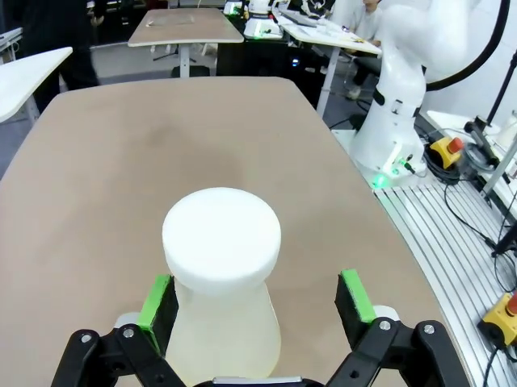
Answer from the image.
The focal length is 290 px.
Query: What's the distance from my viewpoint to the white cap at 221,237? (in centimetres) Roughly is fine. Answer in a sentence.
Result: Relative to the camera, the white cap at 221,237 sits at a depth of 12 centimetres.
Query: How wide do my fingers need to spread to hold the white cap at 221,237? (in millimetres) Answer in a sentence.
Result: The width of the white cap at 221,237 is 50 millimetres.
